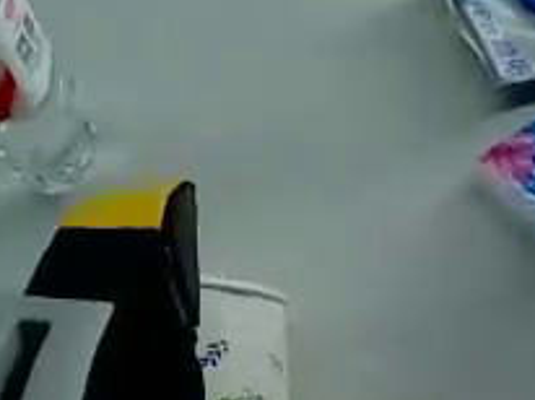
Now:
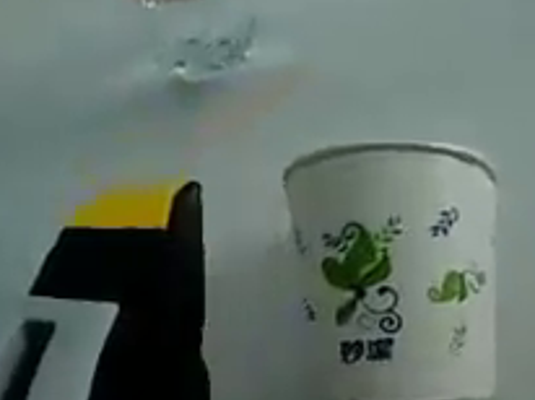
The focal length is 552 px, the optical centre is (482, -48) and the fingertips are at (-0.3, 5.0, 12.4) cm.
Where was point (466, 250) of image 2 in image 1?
[239, 378]
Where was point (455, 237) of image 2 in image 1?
[227, 367]
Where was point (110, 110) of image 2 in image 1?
out of view
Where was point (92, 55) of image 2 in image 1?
out of view
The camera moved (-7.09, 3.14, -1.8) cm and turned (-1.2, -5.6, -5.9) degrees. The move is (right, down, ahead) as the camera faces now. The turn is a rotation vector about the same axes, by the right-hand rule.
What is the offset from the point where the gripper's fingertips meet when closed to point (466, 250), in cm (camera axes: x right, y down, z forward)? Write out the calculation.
Same point in image 1: (239, 378)
Lens distortion: too large to triangulate
Depth by eye ≈ 14.7 cm
Right of the camera ≈ -0.5 cm
Down from the camera ≈ 8.9 cm
From the fingertips = (right, down, depth) − fingertips = (-0.5, 8.9, 14.7) − (-0.3, 5.0, 12.4) = (-0.2, 3.9, 2.3) cm
Between the fingers? no
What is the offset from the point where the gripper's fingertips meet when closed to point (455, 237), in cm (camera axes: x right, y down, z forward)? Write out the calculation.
Same point in image 1: (227, 367)
Lens distortion: too large to triangulate
Depth by eye ≈ 14.7 cm
Right of the camera ≈ -0.8 cm
Down from the camera ≈ 8.4 cm
From the fingertips = (right, down, depth) − fingertips = (-0.8, 8.4, 14.7) − (-0.3, 5.0, 12.4) = (-0.5, 3.4, 2.3) cm
Between the fingers? no
